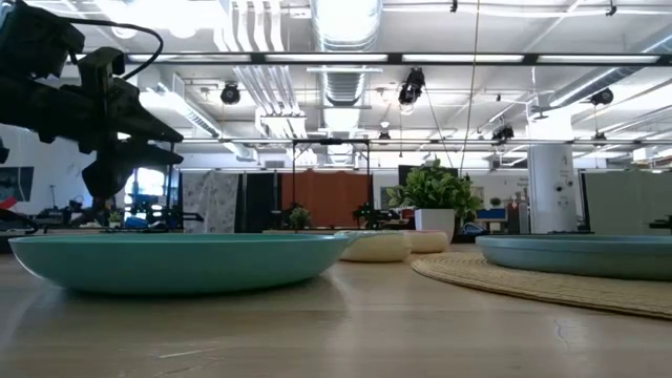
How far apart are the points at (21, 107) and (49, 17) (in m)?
0.107
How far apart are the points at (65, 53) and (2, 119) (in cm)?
10.0
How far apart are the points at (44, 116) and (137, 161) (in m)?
0.098
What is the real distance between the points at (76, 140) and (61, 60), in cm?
10.0
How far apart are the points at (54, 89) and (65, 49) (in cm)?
5.5
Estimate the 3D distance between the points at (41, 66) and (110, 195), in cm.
16.4
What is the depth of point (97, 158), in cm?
40.7
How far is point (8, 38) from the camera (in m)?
0.371
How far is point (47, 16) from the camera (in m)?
0.380
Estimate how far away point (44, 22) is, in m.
0.379
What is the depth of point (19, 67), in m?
0.393
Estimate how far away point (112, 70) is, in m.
0.385
